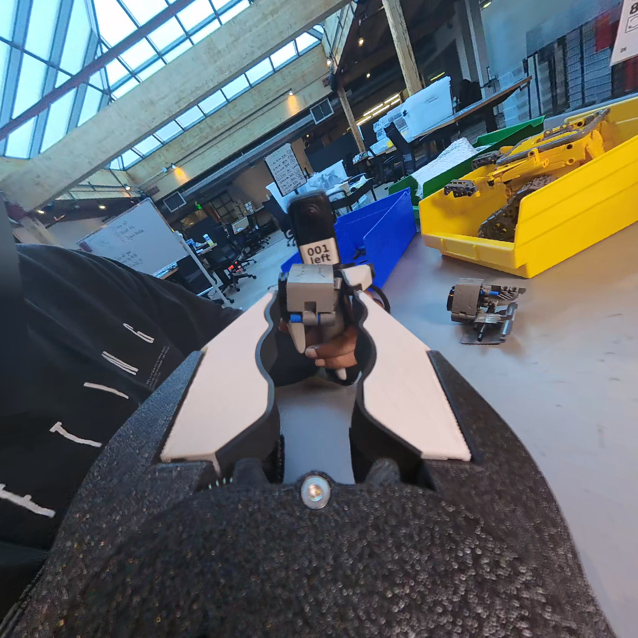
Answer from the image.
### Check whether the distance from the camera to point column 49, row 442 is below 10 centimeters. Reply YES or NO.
NO

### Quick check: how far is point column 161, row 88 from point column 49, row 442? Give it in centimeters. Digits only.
587.4

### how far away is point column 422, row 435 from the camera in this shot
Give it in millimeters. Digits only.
66

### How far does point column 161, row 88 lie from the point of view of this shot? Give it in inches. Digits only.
163.8

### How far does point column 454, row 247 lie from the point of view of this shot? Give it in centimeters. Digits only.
40.1

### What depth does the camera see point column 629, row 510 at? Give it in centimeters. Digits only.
14.0

